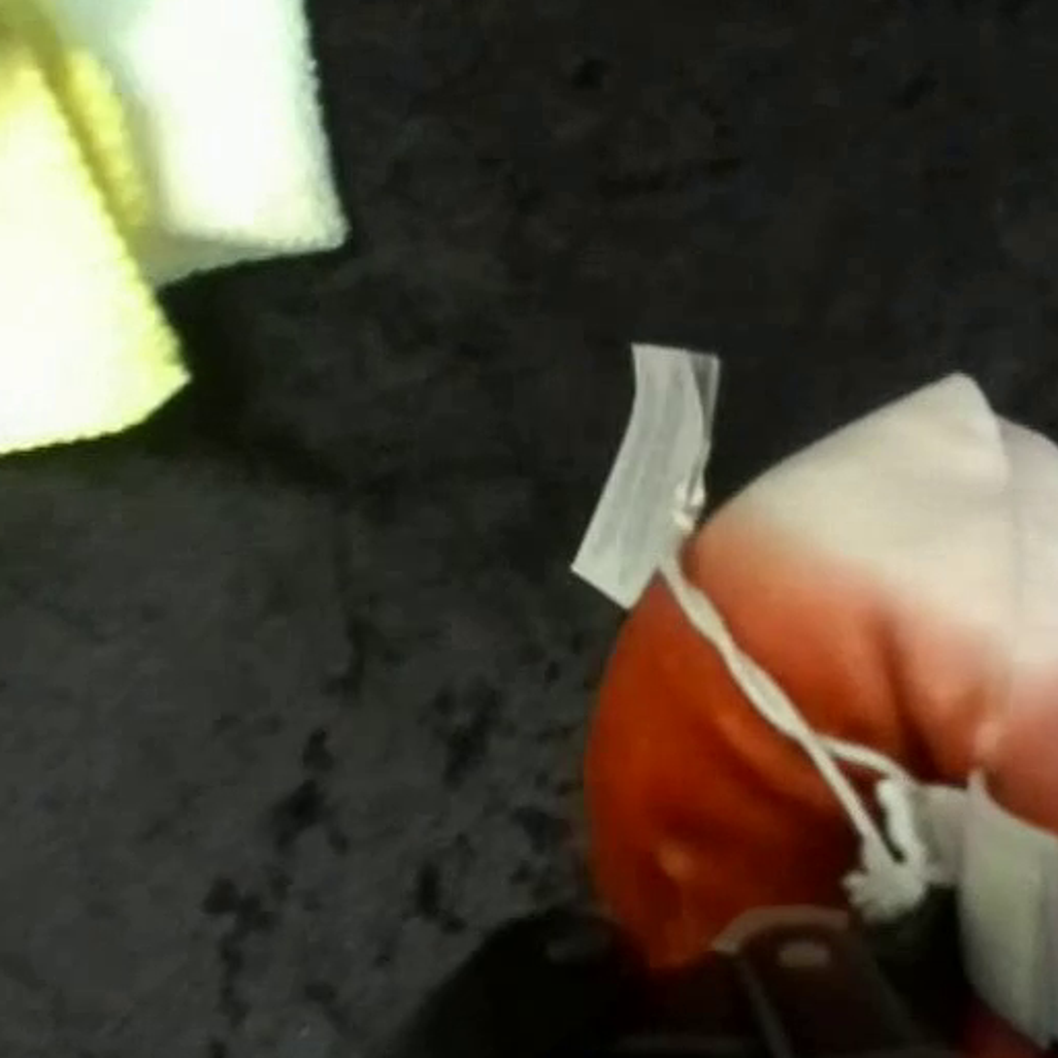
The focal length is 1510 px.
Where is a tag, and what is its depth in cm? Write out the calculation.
Pixel: (1021, 962)
Opposite edges: (1007, 810), (1031, 1040)
Size in pixels = sqrt((1031 - 1007)**2 + (1040 - 810)**2) = 231 px
Actual size ~ 2.1 cm
Distance from the camera = focal length * actual size / size in pixels = 1510 * 2.1 / 231 = 13.7 cm
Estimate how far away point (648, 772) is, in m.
0.156
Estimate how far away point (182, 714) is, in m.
0.249
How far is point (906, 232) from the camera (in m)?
0.234
